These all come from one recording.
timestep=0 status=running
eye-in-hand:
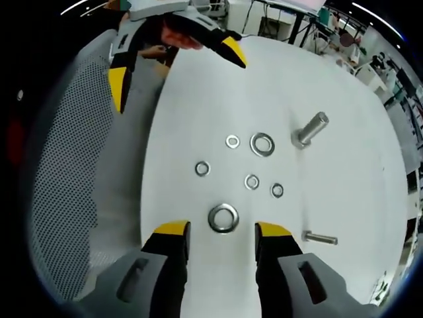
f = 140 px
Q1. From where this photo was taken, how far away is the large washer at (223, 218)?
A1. 0.156 m

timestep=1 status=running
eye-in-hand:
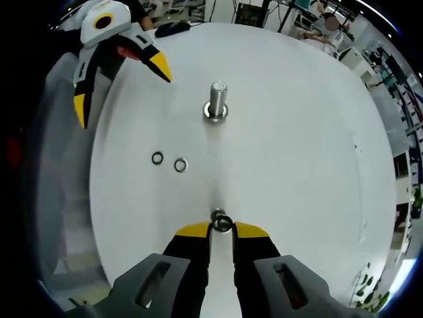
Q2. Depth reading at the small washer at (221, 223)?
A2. 0.125 m

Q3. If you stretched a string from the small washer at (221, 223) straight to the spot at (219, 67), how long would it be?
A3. 0.274 m

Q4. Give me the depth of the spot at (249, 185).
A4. 0.189 m

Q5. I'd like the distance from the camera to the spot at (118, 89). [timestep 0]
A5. 0.095 m

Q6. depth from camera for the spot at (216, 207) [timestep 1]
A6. 0.179 m

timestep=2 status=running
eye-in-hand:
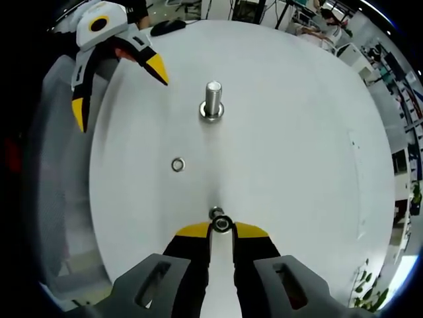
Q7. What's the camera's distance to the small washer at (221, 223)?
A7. 0.128 m

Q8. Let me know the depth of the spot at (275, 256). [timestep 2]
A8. 0.059 m

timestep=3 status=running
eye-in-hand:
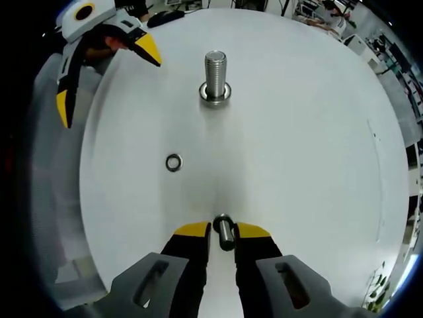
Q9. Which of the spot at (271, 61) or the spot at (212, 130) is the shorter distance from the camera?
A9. The spot at (212, 130)

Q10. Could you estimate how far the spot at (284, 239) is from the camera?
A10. 0.129 m

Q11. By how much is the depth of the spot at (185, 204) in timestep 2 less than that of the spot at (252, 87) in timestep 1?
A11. 0.049 m

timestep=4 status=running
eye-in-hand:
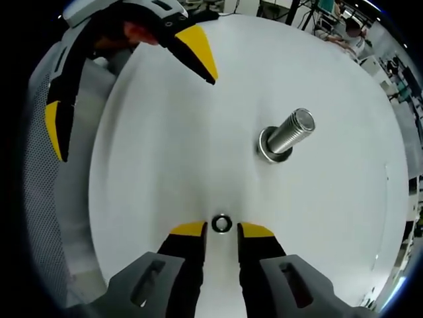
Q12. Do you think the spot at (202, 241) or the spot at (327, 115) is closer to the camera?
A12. The spot at (202, 241)

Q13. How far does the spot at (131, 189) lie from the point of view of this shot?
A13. 0.130 m

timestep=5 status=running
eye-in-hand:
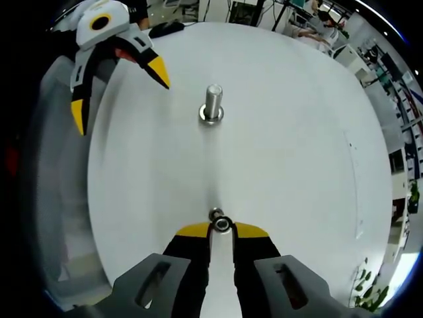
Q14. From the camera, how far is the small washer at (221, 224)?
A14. 0.126 m

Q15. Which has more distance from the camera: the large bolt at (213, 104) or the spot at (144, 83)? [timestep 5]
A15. The spot at (144, 83)

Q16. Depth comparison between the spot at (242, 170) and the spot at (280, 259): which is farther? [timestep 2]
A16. The spot at (242, 170)

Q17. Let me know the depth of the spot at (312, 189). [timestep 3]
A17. 0.140 m

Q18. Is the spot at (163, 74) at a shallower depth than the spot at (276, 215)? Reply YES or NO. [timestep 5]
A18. YES

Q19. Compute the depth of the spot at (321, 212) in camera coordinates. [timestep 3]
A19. 0.134 m

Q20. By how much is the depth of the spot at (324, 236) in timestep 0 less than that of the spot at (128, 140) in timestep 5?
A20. 0.083 m

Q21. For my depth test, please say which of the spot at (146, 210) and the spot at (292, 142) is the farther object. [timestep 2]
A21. The spot at (292, 142)

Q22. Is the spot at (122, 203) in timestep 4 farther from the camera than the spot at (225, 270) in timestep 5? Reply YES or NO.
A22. NO

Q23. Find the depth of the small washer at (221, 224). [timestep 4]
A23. 0.125 m

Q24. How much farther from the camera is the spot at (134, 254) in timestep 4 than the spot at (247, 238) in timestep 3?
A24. 0.034 m

